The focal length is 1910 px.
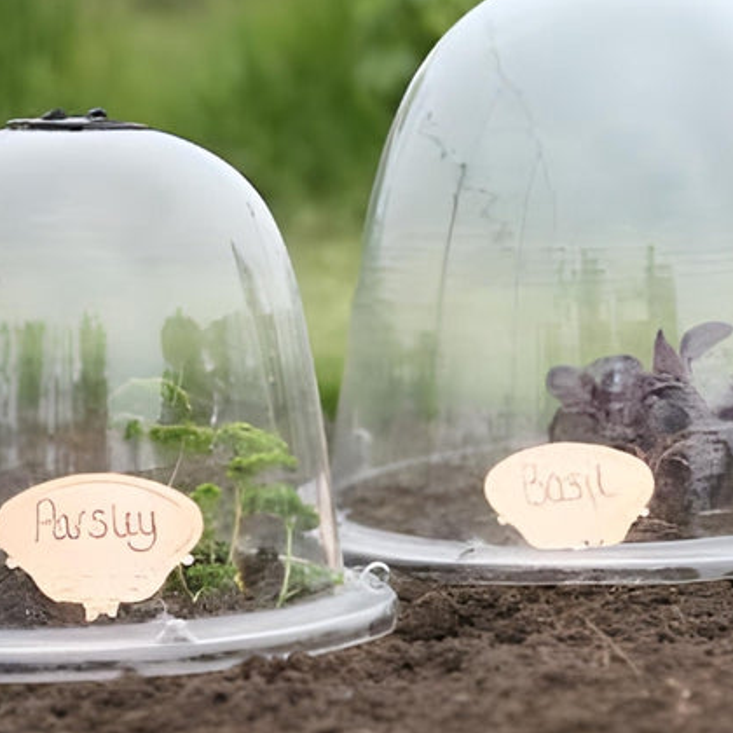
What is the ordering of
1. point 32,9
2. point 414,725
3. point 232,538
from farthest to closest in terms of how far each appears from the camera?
point 32,9 > point 232,538 > point 414,725

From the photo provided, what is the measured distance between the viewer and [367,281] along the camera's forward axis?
2.97 metres

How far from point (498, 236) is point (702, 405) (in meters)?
0.38

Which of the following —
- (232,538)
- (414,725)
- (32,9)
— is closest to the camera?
(414,725)

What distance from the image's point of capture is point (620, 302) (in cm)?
271

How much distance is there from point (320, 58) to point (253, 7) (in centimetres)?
34

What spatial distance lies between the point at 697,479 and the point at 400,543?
43 cm

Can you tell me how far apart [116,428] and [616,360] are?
0.77 m

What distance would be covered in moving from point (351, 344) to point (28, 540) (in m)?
0.88

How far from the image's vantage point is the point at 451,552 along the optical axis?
2720mm

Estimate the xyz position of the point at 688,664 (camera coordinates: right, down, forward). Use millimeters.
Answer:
(380, 351, 2268)

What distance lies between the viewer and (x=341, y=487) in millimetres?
3000

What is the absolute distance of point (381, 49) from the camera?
660 cm

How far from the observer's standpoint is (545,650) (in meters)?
2.33

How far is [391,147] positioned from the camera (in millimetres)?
2971

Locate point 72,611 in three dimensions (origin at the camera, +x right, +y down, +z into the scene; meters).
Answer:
(-0.36, 0.30, 2.31)

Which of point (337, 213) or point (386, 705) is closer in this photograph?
point (386, 705)

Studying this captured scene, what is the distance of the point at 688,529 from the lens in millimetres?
2714

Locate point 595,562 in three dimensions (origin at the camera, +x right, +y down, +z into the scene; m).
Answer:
(0.31, 0.27, 2.62)

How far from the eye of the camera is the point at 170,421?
7.63 feet

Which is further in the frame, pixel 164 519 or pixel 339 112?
pixel 339 112

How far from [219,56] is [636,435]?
4331 mm

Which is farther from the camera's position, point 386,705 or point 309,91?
point 309,91
